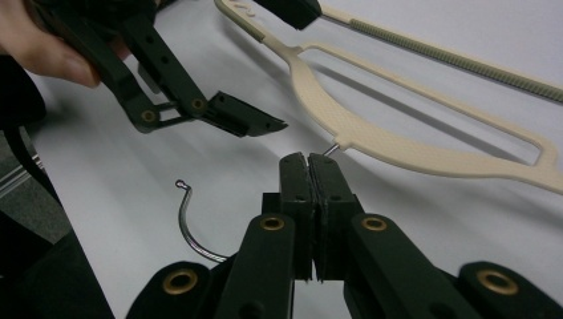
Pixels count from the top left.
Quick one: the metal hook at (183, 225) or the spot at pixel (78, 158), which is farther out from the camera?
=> I'd go with the spot at pixel (78, 158).
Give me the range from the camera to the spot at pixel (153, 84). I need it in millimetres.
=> Around 138 millimetres.
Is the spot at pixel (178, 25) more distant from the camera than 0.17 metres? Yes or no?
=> Yes
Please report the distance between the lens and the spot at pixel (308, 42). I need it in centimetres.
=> The spot at pixel (308, 42) sits about 21.9 centimetres away.
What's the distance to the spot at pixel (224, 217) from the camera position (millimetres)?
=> Roughly 163 millimetres.
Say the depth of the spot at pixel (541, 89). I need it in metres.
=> Roughly 0.170 metres from the viewpoint.
